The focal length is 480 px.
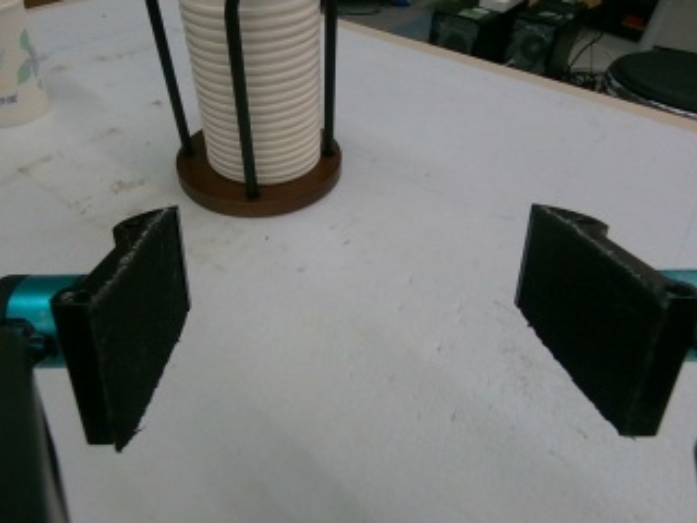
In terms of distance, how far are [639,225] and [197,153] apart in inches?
10.74

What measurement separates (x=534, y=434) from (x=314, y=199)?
0.556 ft

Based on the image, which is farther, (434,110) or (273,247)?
(434,110)

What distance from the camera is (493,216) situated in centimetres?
28.7

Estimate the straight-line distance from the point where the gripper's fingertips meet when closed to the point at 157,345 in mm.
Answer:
45

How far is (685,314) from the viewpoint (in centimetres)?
7.1

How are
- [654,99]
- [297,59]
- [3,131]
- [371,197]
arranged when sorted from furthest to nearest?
[654,99] > [3,131] > [371,197] > [297,59]

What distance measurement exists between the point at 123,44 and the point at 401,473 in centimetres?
48.2

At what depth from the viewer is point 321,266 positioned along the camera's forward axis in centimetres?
24.9

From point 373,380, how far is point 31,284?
146mm

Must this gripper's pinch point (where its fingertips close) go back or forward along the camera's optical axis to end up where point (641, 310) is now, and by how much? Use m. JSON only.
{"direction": "back", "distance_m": 0.038}

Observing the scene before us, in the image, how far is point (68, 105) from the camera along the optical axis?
0.36 meters

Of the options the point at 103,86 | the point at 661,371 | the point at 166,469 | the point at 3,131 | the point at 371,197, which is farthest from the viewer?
the point at 103,86

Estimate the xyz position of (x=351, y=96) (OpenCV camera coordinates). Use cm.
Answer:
(0.2, -13.7, 39.5)

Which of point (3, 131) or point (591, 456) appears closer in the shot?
point (591, 456)

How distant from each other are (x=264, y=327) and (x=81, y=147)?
0.21m

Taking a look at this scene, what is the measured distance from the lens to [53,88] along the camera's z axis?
0.38 metres

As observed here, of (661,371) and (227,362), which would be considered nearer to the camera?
(661,371)

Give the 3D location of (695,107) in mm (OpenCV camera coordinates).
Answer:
(639, -284, 915)

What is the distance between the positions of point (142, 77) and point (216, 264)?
10.20 inches

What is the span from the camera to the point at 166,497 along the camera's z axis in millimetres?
161

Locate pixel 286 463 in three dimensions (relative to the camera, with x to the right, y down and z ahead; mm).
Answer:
(-23, 75, 174)

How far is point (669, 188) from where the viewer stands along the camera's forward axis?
0.32 meters

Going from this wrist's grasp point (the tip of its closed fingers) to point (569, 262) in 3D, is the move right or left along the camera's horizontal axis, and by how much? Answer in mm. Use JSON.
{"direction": "right", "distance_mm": 41}

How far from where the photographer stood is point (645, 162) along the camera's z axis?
0.34 meters

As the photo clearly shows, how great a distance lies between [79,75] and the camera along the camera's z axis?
405mm

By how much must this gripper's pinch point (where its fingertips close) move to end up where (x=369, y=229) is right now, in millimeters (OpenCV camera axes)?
(11, -24, 160)
